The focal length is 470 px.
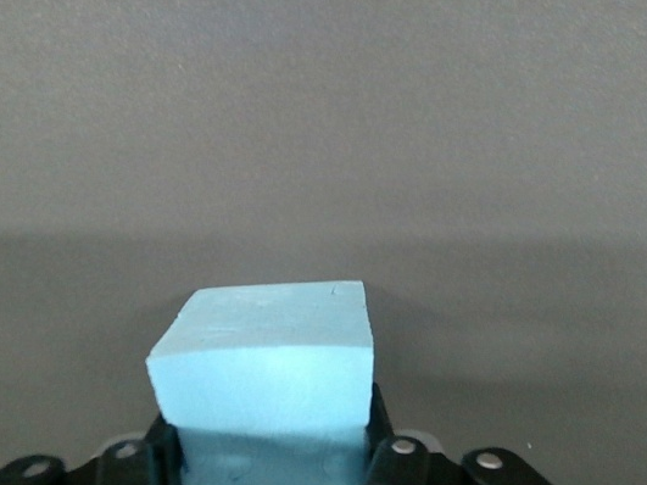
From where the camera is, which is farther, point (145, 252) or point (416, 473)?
point (145, 252)

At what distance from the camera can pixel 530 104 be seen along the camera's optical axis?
0.547 feet

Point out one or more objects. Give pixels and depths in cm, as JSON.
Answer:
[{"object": "block", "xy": [261, 361], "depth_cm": 11.7}]

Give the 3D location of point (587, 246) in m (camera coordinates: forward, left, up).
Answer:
(0.174, -0.096, -0.002)

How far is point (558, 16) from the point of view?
159mm

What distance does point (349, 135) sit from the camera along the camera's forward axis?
168 millimetres

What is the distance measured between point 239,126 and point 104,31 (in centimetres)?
5.5

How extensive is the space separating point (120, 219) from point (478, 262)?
5.29 inches

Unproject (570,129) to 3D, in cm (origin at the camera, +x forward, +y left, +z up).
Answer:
(16.6, -8.6, 3.9)

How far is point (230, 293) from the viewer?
0.17 m

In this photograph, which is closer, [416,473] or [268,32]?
[416,473]

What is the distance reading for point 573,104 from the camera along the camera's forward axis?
0.16 meters

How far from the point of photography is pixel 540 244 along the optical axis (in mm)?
176

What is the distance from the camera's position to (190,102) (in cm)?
16.6

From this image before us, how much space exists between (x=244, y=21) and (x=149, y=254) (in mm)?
90

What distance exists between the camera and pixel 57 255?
0.577 feet

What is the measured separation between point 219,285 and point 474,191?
0.10m

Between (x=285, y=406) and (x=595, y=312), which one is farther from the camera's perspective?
(x=595, y=312)
